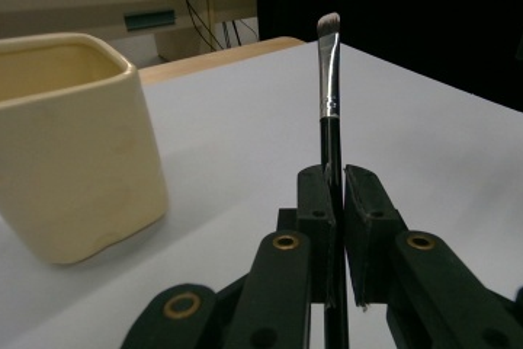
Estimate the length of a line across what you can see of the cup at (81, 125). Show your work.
Physical size ~ 13.8 cm
Opposite edges: (81, 34), (81, 261)
Apparent size = 261 - 34 = 227 px
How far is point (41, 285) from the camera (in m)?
0.182
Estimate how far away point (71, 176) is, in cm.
15.8
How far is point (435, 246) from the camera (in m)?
0.069
